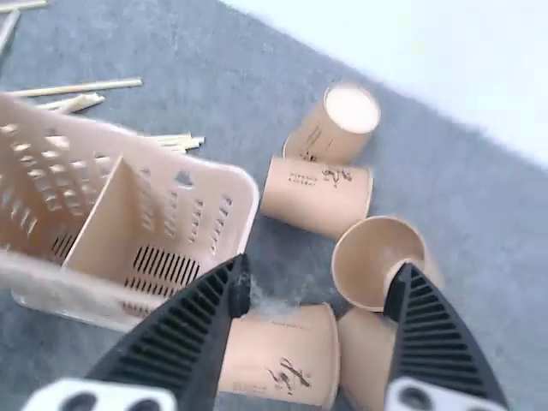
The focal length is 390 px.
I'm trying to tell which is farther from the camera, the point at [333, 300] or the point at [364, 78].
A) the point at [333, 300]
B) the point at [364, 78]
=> B
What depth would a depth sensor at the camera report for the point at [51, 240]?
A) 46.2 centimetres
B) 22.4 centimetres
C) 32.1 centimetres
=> C
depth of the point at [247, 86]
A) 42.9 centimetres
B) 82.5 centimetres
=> A
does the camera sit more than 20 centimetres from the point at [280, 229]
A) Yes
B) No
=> A
